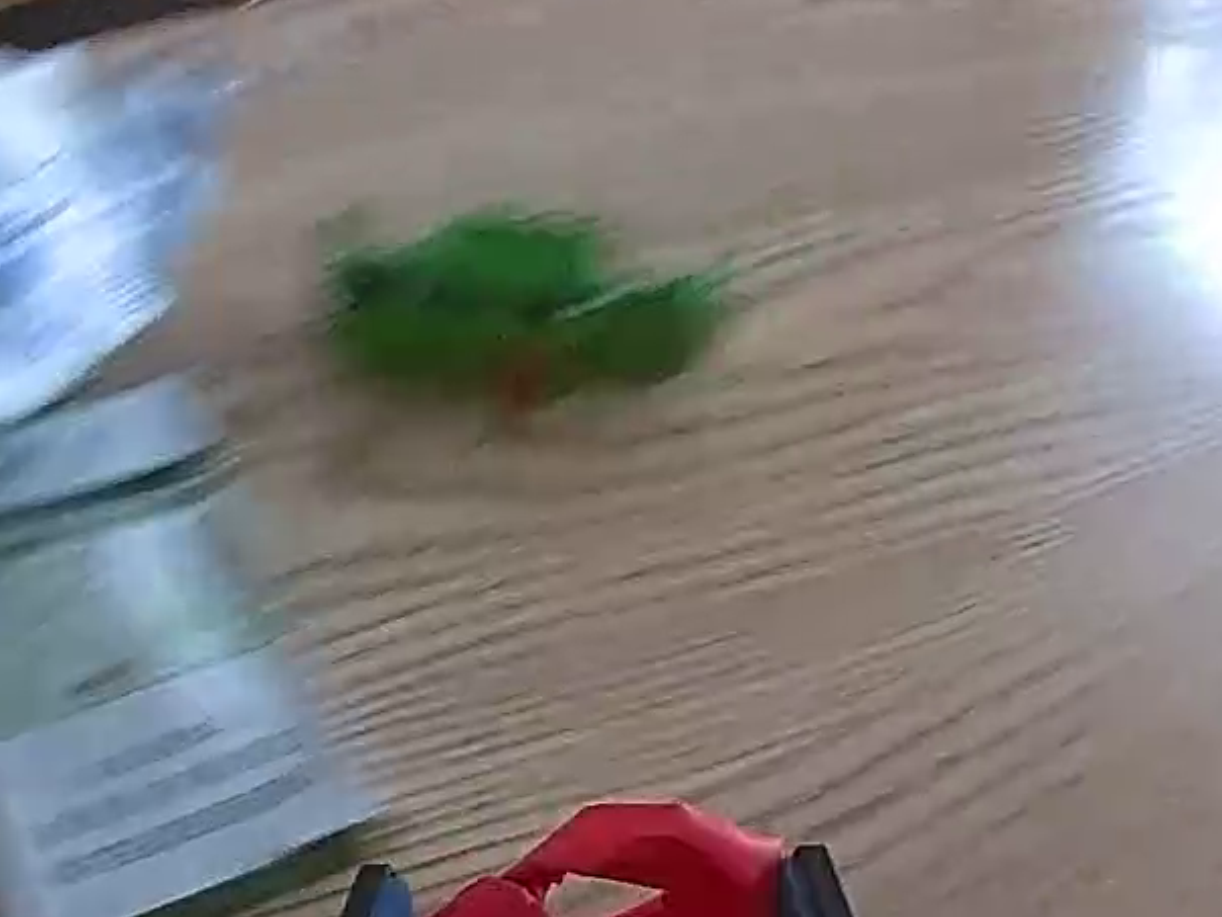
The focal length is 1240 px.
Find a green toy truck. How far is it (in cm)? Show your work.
Position in the image: (527, 304)
Opposite edges: (324, 312), (731, 312)
Span in the image = 731 - 324 = 407 px
True span ≈ 7.6 cm
Distance from the camera = focal length * true span / span in the image = 1240 * 7.6 / 407 = 23.2 cm
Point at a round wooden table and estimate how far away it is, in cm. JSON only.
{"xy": [980, 527], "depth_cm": 23.2}
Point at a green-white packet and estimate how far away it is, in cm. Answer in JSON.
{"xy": [126, 689], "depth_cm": 18.0}
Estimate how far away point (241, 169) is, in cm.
29.1
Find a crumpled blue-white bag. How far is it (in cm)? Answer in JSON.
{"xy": [7, 262], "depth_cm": 18.6}
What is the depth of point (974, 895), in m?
0.18
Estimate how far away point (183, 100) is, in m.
0.22
